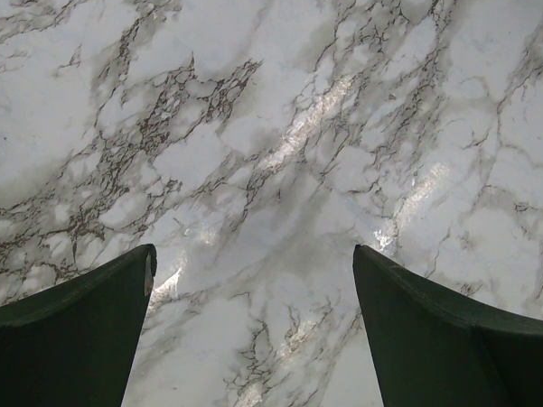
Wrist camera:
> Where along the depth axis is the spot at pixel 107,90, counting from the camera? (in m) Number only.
0.286
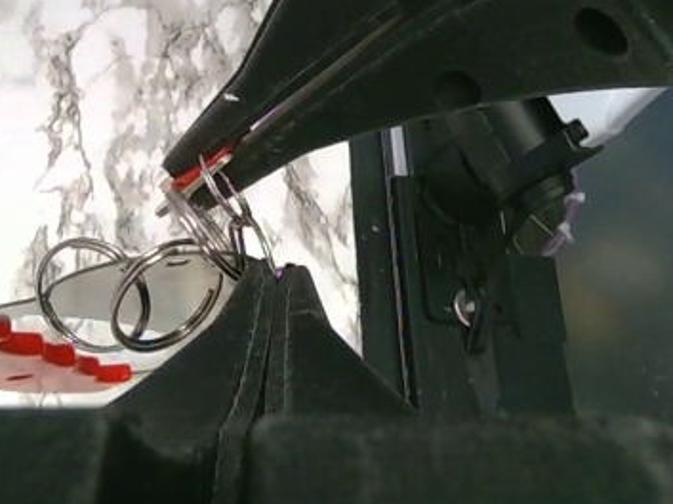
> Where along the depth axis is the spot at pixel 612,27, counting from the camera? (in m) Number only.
0.092
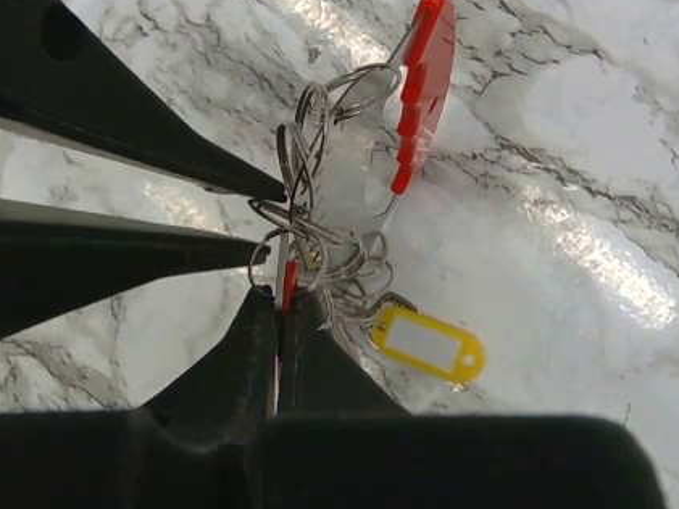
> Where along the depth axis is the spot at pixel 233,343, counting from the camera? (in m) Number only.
0.105
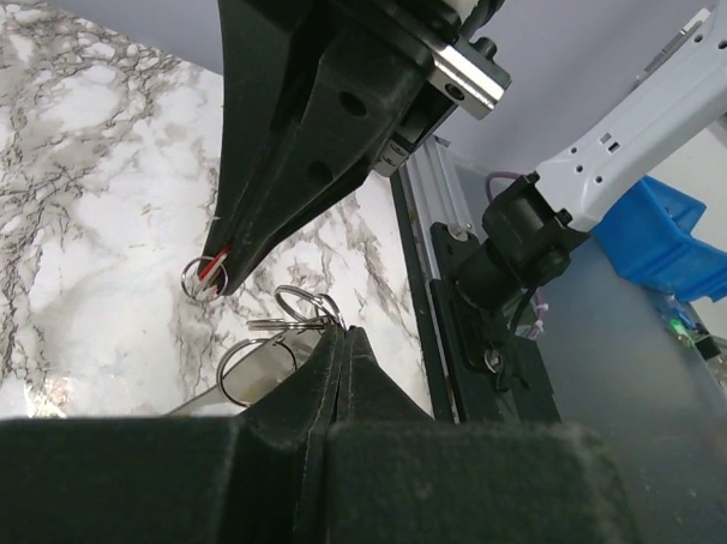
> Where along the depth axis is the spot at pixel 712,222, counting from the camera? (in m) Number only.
1.111
